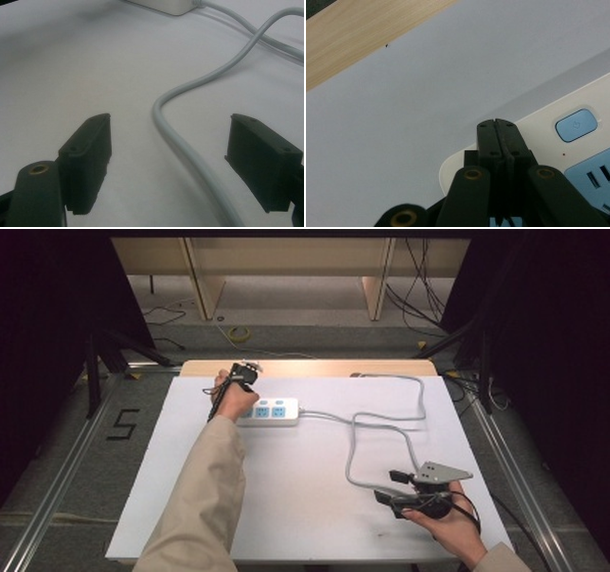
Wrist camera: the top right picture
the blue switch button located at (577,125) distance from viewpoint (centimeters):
10.5
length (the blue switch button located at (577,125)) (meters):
0.018
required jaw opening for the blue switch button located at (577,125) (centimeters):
1.1
